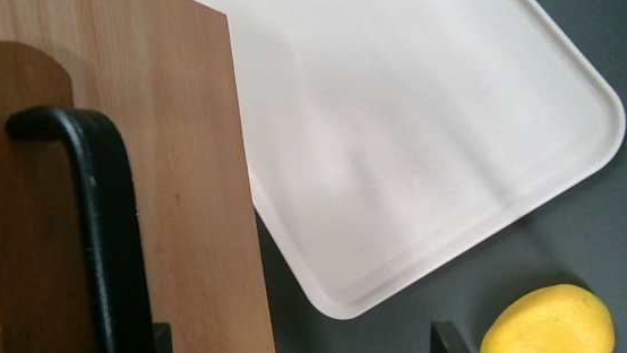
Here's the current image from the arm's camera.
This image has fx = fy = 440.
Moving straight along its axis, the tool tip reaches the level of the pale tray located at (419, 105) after 0.183 meters.
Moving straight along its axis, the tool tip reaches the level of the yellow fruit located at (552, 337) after 0.099 meters.
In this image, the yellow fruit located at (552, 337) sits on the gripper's right.
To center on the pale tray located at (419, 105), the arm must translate right.
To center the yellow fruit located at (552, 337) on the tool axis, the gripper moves 0.145 meters to the right and 0.055 meters down.
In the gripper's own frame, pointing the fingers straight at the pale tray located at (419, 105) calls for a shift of 0.079 meters to the right and 0.085 meters up.
